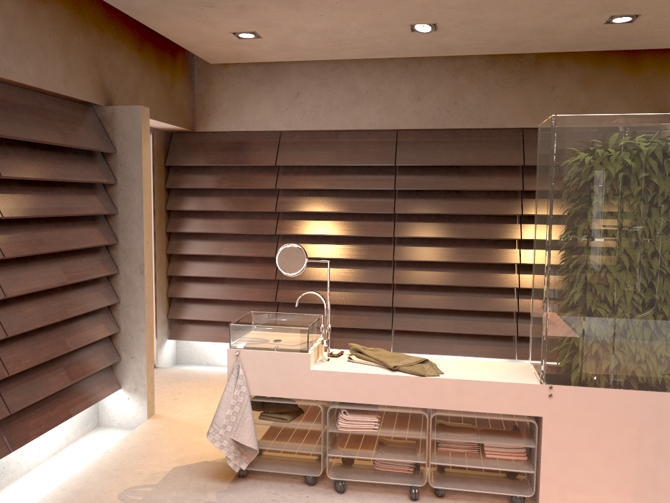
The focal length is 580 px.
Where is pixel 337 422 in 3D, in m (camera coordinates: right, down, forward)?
(0.01, 0.83, 2.82)

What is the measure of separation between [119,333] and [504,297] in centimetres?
287

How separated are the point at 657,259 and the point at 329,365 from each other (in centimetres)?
157

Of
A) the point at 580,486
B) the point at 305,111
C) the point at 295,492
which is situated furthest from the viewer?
the point at 305,111

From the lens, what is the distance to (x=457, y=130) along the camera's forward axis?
4648 mm

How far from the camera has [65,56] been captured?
3243mm

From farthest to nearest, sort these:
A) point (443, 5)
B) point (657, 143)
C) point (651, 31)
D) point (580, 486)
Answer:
point (651, 31)
point (443, 5)
point (580, 486)
point (657, 143)

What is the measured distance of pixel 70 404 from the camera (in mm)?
3302

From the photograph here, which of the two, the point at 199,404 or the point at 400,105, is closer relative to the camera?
the point at 199,404

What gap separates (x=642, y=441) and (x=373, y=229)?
2.58 m

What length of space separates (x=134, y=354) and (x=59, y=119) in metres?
1.51

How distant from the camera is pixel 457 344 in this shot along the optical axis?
15.3 ft

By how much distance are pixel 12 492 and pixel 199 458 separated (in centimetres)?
93

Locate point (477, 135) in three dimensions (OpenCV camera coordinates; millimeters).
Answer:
(1126, -914, 4592)

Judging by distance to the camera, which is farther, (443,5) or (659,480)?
(443,5)

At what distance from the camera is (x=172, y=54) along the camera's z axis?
4.51 meters

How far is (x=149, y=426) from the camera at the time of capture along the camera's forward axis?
365 centimetres

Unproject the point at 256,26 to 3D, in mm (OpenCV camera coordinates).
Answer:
(-487, -1399, 3612)

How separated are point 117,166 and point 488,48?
2633 mm

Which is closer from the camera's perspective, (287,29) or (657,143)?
(657,143)

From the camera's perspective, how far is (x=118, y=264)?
12.2ft

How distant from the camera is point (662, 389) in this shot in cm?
254

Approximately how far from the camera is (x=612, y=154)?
2.49 m
